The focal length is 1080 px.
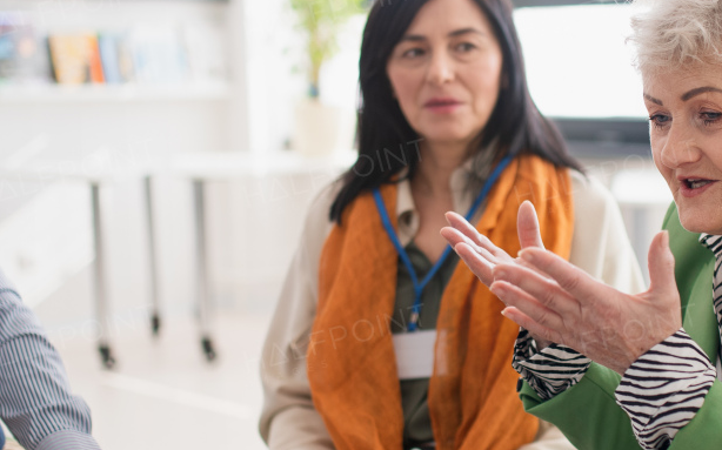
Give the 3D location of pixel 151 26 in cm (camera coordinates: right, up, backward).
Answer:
(-108, 103, -593)

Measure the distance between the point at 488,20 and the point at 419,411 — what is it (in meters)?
0.68

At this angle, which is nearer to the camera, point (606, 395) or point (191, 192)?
point (606, 395)

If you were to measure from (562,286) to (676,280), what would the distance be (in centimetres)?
37

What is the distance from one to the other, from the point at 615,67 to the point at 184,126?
7.89 feet

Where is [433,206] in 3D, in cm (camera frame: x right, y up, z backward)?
(13, 3, -189)

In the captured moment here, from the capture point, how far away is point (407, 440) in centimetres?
175

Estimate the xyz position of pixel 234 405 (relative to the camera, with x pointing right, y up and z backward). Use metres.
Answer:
(-0.50, -0.73, -4.41)

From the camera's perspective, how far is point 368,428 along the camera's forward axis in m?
1.69

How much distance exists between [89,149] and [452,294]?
14.3 feet

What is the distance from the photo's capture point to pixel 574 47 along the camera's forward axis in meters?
5.19

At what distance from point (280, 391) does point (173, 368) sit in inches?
128

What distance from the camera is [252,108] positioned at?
19.8 feet

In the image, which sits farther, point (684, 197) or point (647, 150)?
point (647, 150)

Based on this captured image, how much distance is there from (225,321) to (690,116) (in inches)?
194

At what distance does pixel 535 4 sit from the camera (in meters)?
5.29

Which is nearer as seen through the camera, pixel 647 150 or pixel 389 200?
pixel 389 200

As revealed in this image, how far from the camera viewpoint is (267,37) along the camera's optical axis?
6.07 m

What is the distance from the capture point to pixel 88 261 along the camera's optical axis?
5.34m

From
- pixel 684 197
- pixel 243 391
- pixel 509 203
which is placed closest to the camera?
pixel 684 197

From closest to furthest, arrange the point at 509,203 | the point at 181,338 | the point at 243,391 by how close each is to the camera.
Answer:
the point at 509,203 < the point at 243,391 < the point at 181,338

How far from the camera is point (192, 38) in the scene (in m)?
6.08

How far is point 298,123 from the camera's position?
5.36m
